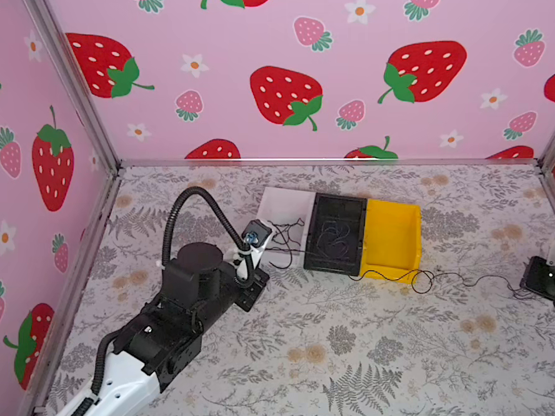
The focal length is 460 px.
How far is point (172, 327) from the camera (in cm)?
58.3
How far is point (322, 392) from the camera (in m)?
0.858
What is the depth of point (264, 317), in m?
0.952
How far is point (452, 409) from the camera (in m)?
0.834
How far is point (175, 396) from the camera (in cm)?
85.3
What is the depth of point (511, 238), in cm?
108.1
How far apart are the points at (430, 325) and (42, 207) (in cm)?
85.0
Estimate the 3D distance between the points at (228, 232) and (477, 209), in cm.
75.3
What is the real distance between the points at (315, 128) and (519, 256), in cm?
58.3
